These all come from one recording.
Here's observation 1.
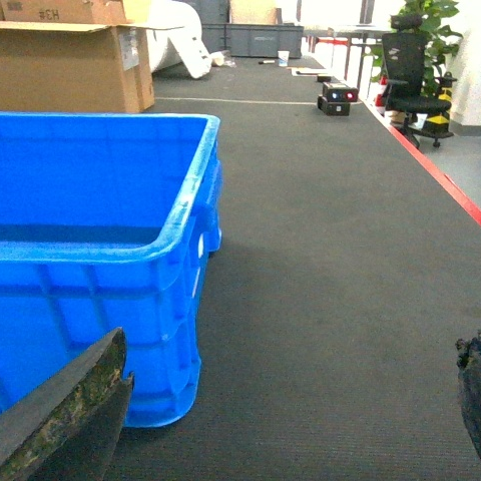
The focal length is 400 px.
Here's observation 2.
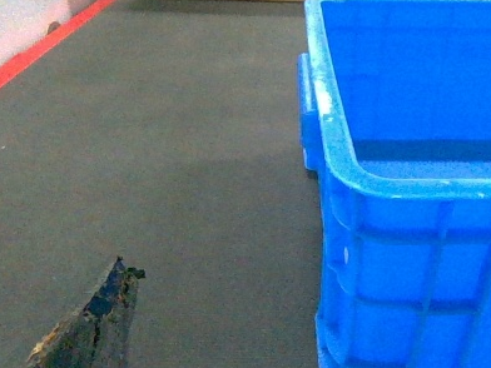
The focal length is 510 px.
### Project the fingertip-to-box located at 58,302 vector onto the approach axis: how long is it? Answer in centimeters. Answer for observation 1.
12.0 centimetres

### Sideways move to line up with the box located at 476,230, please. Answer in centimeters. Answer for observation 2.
right by 7.2 centimetres

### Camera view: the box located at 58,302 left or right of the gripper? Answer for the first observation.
left

